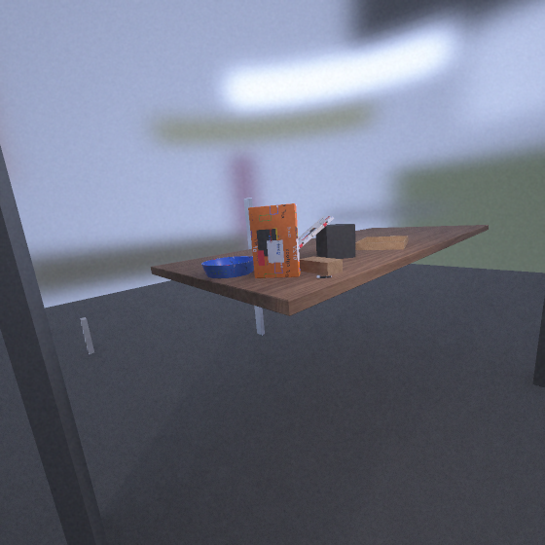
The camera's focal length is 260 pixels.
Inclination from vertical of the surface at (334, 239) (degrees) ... 0
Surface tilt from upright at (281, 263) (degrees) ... 0
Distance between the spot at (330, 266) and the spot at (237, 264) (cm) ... 22.7
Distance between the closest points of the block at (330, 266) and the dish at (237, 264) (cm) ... 11.8
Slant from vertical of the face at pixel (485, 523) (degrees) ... 90
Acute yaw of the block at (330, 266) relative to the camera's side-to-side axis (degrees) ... 54
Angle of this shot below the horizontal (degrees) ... 12
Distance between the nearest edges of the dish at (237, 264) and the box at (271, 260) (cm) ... 2.7
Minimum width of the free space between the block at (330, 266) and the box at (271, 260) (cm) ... 2.5
